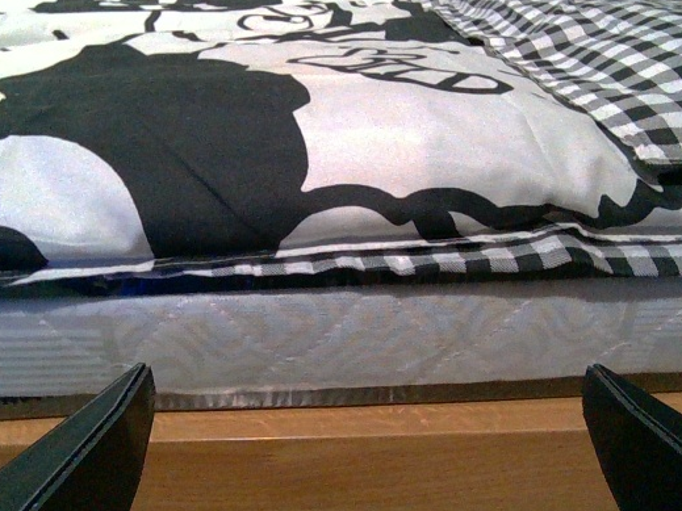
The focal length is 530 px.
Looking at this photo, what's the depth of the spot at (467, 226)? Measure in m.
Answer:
0.204 metres
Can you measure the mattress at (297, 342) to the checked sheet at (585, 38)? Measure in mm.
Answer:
282 millimetres
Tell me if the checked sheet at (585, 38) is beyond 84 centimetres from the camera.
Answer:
No
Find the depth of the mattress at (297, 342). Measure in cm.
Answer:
21.9 centimetres
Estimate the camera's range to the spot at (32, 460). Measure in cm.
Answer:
7.1 centimetres
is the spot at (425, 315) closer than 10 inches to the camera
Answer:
Yes
